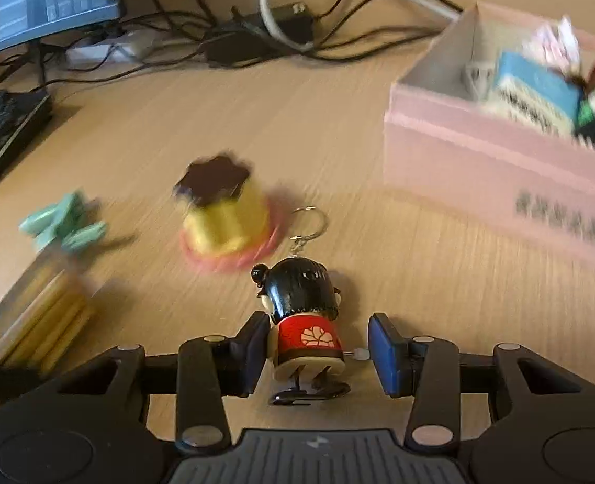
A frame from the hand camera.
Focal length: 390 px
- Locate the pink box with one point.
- (548, 184)
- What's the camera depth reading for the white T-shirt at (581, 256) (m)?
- I'd need a view that shows the white T-shirt, and this one doesn't.
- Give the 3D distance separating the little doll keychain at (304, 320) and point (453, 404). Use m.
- ~0.068 m
